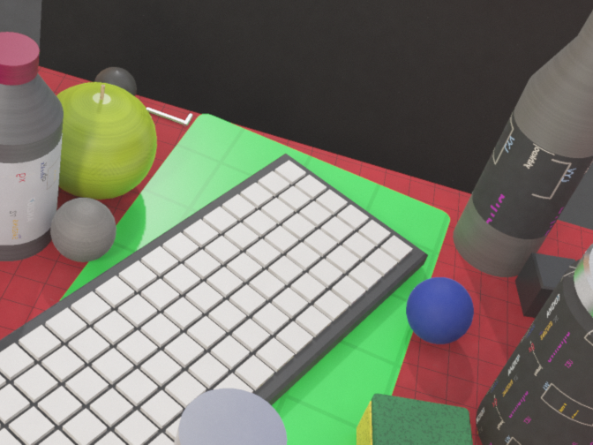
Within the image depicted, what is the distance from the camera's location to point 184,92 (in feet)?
3.659

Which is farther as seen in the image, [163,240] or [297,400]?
[163,240]

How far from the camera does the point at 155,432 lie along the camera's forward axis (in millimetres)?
495

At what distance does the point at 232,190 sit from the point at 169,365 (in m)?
0.158

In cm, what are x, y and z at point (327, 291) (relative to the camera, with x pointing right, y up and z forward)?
(2.0, -4.4, 59.3)

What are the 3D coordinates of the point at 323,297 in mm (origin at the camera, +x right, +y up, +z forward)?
(17, -47, 589)

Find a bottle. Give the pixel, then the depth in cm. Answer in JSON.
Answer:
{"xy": [7, 152], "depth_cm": 51.1}

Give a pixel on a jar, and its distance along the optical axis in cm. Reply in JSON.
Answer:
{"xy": [590, 350], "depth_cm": 46.4}

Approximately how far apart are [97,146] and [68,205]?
41mm

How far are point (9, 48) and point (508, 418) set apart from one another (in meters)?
0.342

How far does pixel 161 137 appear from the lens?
2.253 ft

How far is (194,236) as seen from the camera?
600 millimetres

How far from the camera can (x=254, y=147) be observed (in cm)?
70.2

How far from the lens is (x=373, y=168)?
71.9 cm

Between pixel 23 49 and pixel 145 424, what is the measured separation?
0.692 feet

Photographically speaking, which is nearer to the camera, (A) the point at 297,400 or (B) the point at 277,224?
(A) the point at 297,400

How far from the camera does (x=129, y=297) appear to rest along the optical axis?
1.823 ft

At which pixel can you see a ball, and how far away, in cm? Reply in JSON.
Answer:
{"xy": [439, 310], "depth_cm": 57.7}

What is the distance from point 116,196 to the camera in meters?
0.614
